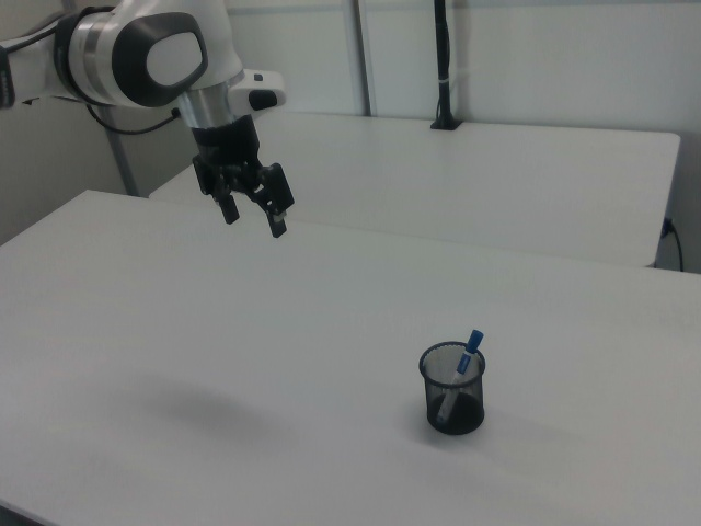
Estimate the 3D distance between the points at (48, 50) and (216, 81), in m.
0.176
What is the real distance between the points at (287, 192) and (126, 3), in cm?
28.2
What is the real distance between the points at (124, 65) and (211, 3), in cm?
13.2
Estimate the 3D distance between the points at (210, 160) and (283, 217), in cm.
11.8
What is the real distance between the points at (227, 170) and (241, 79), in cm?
12.6
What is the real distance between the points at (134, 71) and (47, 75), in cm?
11.9
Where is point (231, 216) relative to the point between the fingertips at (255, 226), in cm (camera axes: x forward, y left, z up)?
1.9, 3.7, 1.5
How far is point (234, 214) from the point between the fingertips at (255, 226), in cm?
4.4
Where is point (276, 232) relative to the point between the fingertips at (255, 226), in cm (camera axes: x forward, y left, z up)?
-3.8, -3.3, -1.1
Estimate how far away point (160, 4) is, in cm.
68.2
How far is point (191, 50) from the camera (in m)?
0.697
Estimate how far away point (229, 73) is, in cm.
76.3
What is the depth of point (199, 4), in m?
0.712
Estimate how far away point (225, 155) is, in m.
0.810
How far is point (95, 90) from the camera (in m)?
0.695
